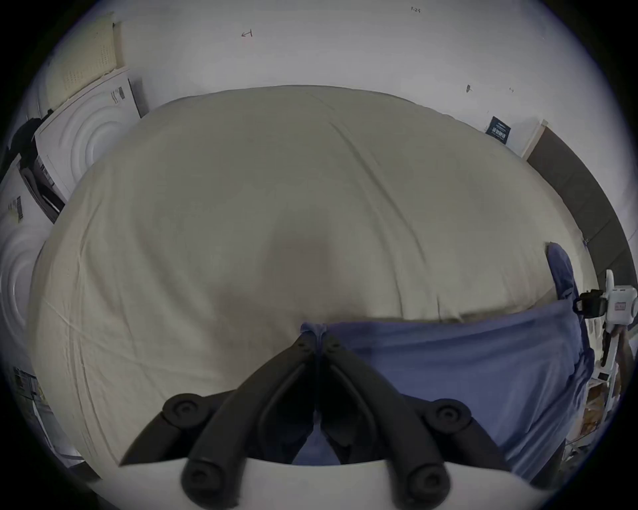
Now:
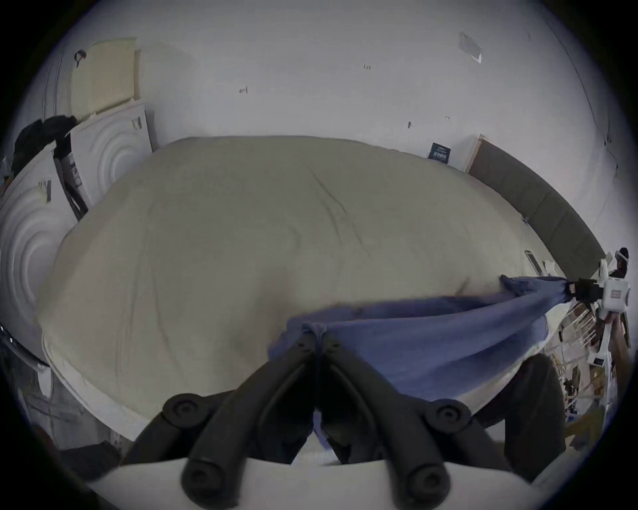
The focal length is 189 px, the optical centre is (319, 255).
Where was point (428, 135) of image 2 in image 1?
[488, 107]
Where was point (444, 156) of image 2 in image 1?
[502, 135]
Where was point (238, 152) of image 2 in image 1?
[227, 110]
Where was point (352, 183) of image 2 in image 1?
[416, 168]
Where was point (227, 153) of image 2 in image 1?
[212, 113]
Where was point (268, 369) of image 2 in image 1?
on the gripper
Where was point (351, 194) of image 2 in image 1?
[420, 197]
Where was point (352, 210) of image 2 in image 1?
[427, 247]
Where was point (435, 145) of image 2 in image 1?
[494, 120]
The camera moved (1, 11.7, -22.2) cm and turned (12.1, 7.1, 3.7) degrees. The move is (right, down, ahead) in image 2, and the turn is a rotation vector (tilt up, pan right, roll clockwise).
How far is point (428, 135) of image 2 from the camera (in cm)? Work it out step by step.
Same point in image 1: (488, 107)
Lens distortion: too large to triangulate
Depth by eye ≈ 94.4 cm
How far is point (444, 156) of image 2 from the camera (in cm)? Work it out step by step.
Same point in image 1: (502, 135)
Lens distortion: too large to triangulate
Depth by eye ≈ 104.3 cm
